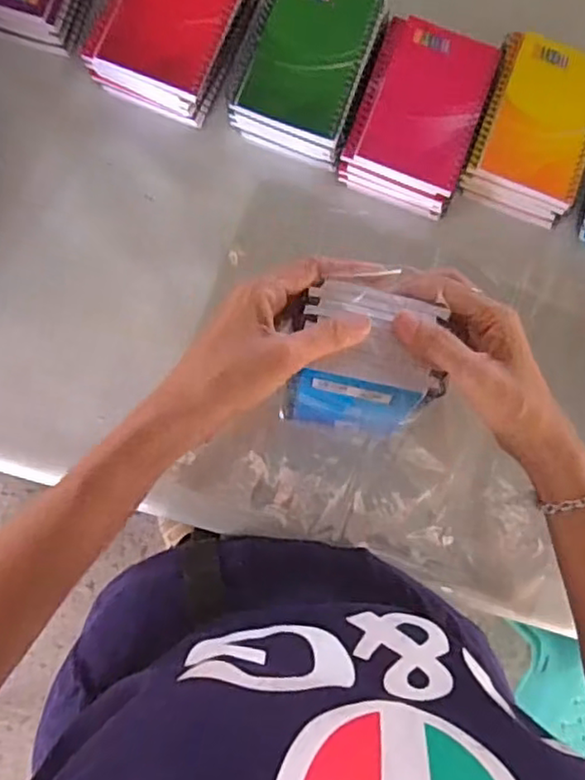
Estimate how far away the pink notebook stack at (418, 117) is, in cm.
53.1
